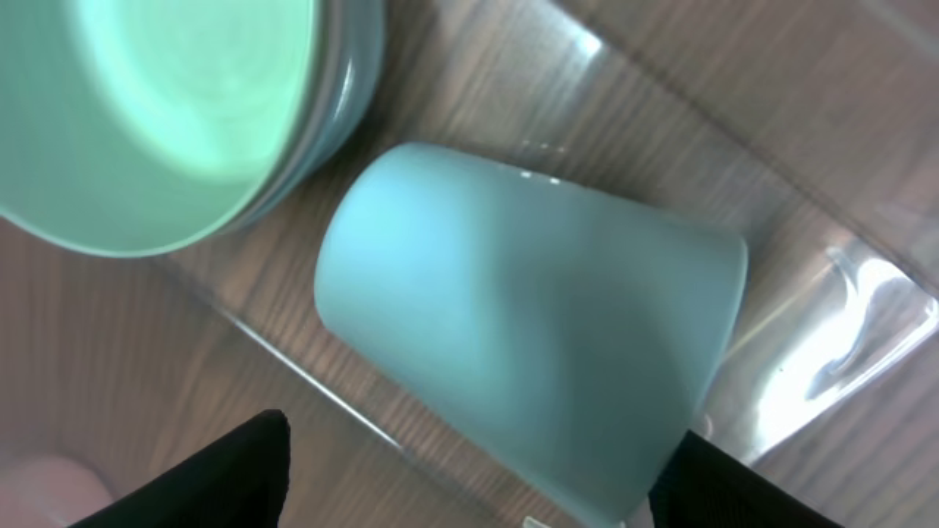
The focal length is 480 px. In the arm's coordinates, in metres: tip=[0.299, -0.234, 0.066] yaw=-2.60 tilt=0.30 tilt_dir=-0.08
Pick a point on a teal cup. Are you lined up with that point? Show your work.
Teal cup: at (530, 323)
Spot straight below the gripper: (471, 422)
Offset right in the image ≈ 0.011 m
Offset up in the image ≈ 0.022 m
Image right, in the arm's axes = (cos(yaw), sin(yaw)) = (cos(-2.60), sin(-2.60)) = (-0.857, -0.516)
Image up, in the arm's axes = (-sin(yaw), cos(yaw)) = (0.516, -0.857)
Move = offset right * image right + offset up * image up = 0.011 * (-0.857, -0.516) + 0.022 * (0.516, -0.857) = (0.002, -0.025) m
New position = tip + move = (0.299, -0.234) + (0.002, -0.025) = (0.301, -0.259) m
Distance to move = sqrt(0.002^2 + (-0.025)^2) = 0.025 m
Lined up (within 0.02 m)? 0.025 >= 0.02, so no
